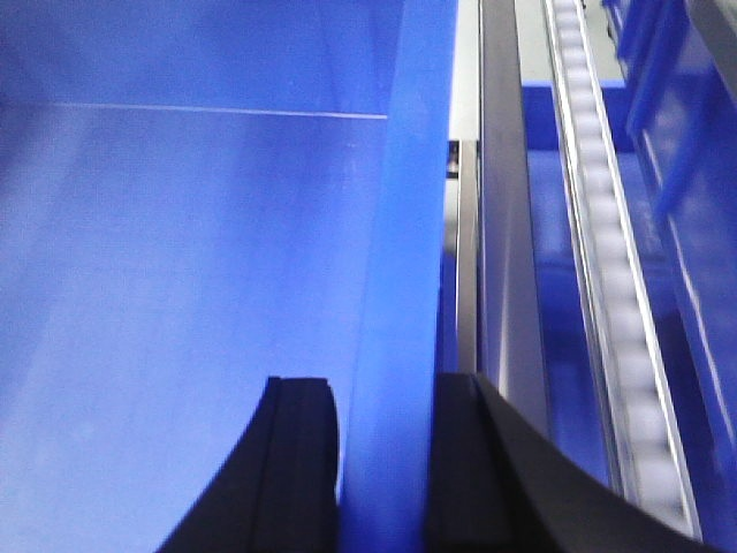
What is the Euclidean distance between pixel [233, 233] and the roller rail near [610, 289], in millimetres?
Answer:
278
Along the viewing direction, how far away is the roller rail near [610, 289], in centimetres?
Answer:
41.7
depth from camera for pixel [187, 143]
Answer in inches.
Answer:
12.6
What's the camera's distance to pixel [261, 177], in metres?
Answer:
0.303
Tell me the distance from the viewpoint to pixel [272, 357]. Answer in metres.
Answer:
0.257
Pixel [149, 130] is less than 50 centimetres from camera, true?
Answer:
Yes
